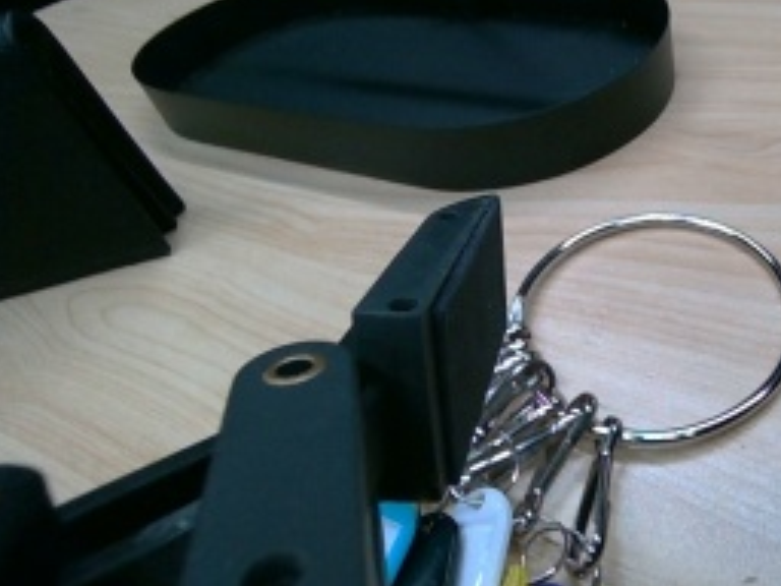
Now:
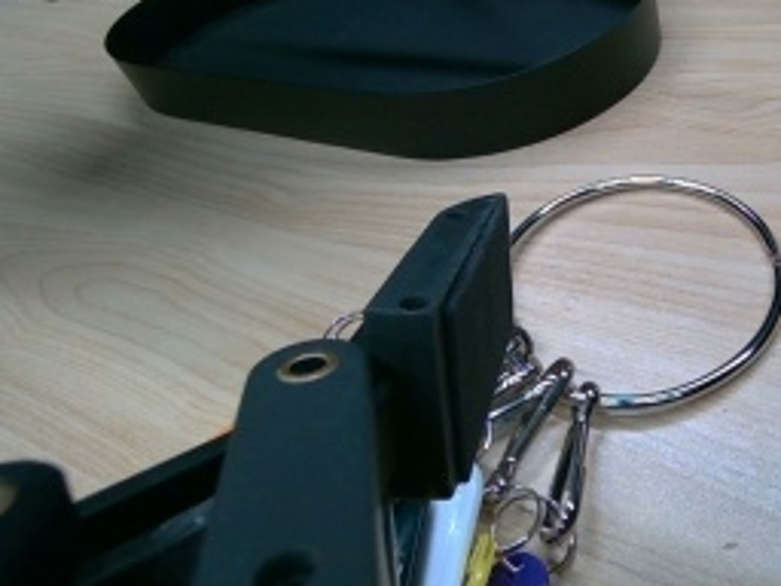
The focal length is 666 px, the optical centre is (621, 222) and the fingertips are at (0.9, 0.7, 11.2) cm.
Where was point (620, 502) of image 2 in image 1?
[643, 535]
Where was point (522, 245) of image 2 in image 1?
[543, 279]
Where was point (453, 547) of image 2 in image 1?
[483, 579]
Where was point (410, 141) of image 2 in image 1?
[430, 172]
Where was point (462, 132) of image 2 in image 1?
[481, 164]
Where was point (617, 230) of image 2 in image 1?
[636, 266]
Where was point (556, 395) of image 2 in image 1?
[581, 429]
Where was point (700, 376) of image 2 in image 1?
[719, 413]
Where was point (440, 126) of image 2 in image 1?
[460, 157]
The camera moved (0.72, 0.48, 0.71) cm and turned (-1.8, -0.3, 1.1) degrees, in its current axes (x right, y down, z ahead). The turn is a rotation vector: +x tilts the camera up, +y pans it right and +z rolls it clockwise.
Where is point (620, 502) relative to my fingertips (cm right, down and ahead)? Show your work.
Same point in image 1: (643, 535)
Lens distortion: small
With the camera's turn undone = (643, 535) rotated by (1.8, 0.3, -1.1) degrees = (652, 509)
Parallax in x = 652 - 620 = 32 px
Pixels from centre = 652 - 621 = 31 px
Depth = (focal length × move right - pixels from centre × move ahead) / parallax = (666 × 0.72 - 31 × 0.71) / 32 = (479.52 - 22.01) / 32 = 457.51 / 32 = 14.3 cm
Right of the camera = (x - centre x) × depth / focal length = (620 - 621) × 14.3 / 666 = 0.0 cm
Down from the camera = (y - centre y) × depth / focal length = (502 - 222) × 14.3 / 666 = 6.0 cm
Offset = (right, down, depth) - fingertips = (0.0, 6.0, 14.3) - (0.9, 0.7, 11.2) = (-0.9, 5.3, 3.1) cm
Between the fingers? no
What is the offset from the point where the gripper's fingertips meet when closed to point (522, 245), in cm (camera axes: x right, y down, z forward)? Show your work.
Same point in image 1: (543, 279)
Lens distortion: small
With the camera's turn undone = (543, 279) rotated by (1.8, 0.3, -1.1) degrees = (548, 259)
Parallax in x = 548 - 522 = 26 px
Pixels from centre = 548 - 621 = -73 px
Depth = (focal length × move right - pixels from centre × move ahead) / parallax = (666 × 0.72 - (-73) × 0.71) / 26 = (479.52 - (-51.83)) / 26 = 531.35 / 26 = 20.4 cm
Right of the camera = (x - centre x) × depth / focal length = (522 - 621) × 20.4 / 666 = -3.0 cm
Down from the camera = (y - centre y) × depth / focal length = (245 - 222) × 20.4 / 666 = 0.7 cm
Offset = (right, down, depth) - fingertips = (-3.0, 0.7, 20.4) - (0.9, 0.7, 11.2) = (-3.9, 0.0, 9.2) cm
Between the fingers? no
